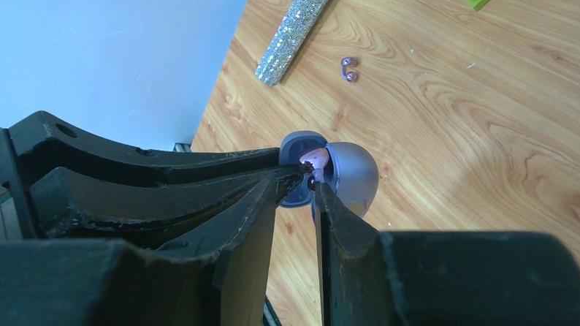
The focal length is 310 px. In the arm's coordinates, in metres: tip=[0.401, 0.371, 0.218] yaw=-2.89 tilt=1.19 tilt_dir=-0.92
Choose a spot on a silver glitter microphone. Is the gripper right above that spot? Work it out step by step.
Silver glitter microphone: pixel (278, 62)
Spot straight below the gripper: (294, 186)
Offset right in the image ≈ -0.216 m
Offset up in the image ≈ 0.183 m
Image right, in the arm's axes = (cos(yaw), sin(yaw)) = (cos(-2.89), sin(-2.89)) = (-0.969, -0.249)
Image up, in the arm's axes = (-sin(yaw), cos(yaw)) = (0.249, -0.969)
Move = offset right · image right + offset up · image up = -0.216 · (-0.969, -0.249) + 0.183 · (0.249, -0.969) = (0.255, -0.124) m
Goal = tip + move = (0.401, 0.371) + (0.255, -0.124) = (0.656, 0.247) m
Distance to move = √(0.255² + (-0.124)²) = 0.284 m
Lined up (within 0.02 m)? 0.284 ≥ 0.02, so no
